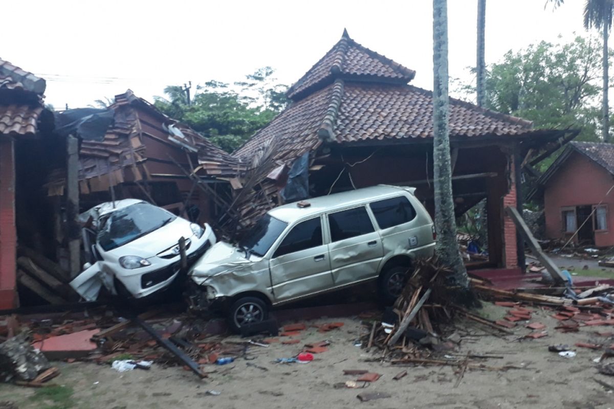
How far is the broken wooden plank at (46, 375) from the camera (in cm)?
652.3
